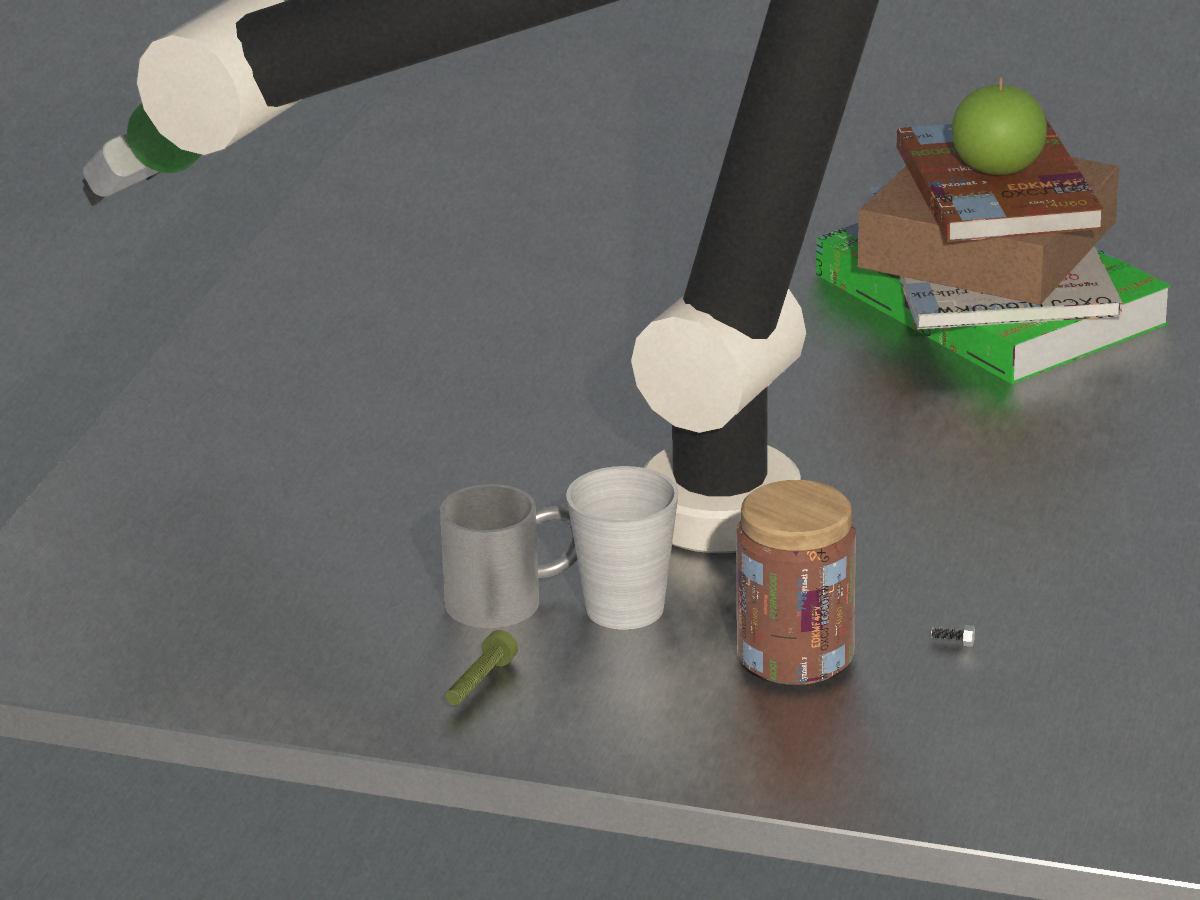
farther one between the jar @ (796, 582) and the book @ (998, 197)	The book
the spot at (841, 566) distance from the mug @ (495, 554)	0.25 m
viewer distance to the mug @ (495, 554)	2.40 m
the spot at (1100, 175) or the bolt @ (956, 634) in front	The bolt @ (956, 634)
the spot at (841, 566) camera distance	2.32 m
distance from camera to the spot at (708, 442)	2.49 m
